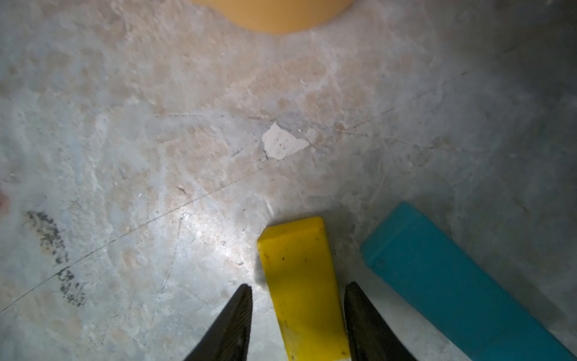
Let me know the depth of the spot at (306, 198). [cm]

9.5

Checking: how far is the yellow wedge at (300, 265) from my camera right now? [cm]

8.4

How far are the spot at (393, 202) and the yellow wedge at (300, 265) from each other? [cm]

4.9

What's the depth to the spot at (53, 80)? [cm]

9.5

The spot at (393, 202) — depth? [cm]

9.2

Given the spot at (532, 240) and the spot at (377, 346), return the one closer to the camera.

spot at (377, 346)

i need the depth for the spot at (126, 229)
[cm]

10.5

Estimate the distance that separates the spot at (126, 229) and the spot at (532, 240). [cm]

19.4

